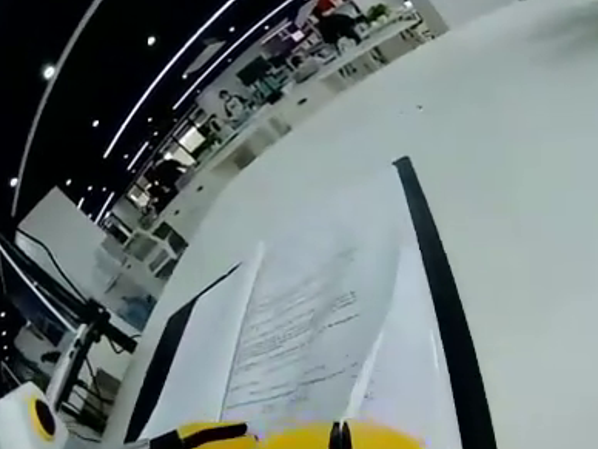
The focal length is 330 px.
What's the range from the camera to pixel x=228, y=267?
Looks like 0.499 m.

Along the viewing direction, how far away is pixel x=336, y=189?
Roughly 0.413 m.

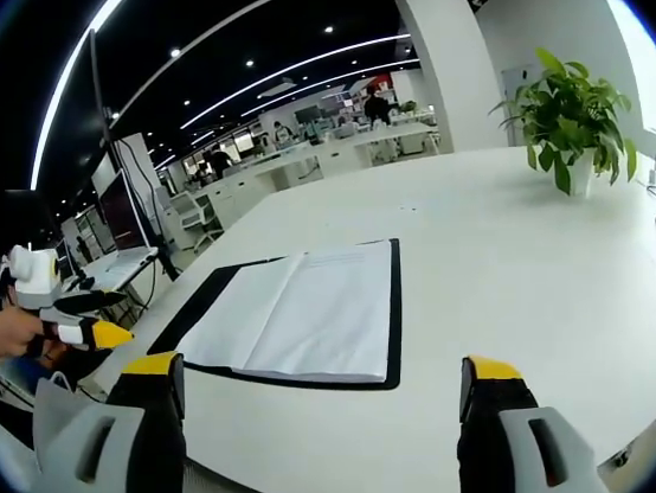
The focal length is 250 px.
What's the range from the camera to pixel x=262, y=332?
Looks like 0.355 m.

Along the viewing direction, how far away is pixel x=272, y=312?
Roughly 0.391 m.

